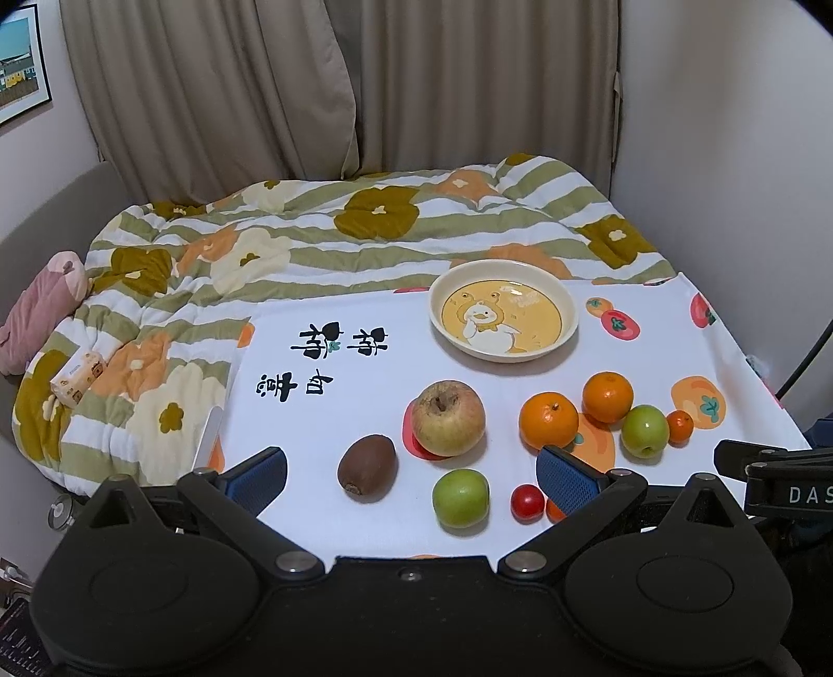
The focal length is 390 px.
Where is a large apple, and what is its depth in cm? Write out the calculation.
Location: (449, 418)
Endpoints: (435, 382), (459, 455)
Apparent size = sqrt((459 - 435)^2 + (455 - 382)^2) = 77 px
Real size: about 7.4 cm
Distance from the camera = focal length * real size / apparent size = 390 * 7.4 / 77 = 37.5 cm
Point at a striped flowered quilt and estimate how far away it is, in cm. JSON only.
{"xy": [313, 229], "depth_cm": 107.5}
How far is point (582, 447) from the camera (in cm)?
37.4
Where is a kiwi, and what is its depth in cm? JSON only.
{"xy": [366, 467], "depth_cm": 34.5}
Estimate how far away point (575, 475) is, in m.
0.11
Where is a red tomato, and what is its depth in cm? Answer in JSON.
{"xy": [527, 501], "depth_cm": 31.8}
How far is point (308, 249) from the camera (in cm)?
98.9
